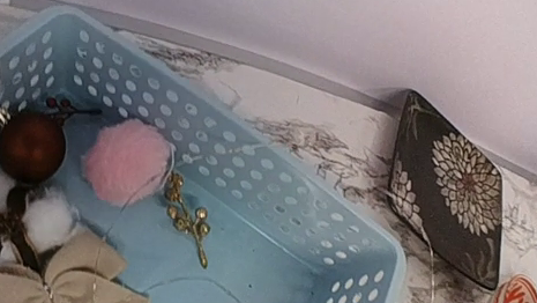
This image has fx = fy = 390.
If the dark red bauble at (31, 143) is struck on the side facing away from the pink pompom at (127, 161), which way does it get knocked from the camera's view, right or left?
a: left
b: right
b
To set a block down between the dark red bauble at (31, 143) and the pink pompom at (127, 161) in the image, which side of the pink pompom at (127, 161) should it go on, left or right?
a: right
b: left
b
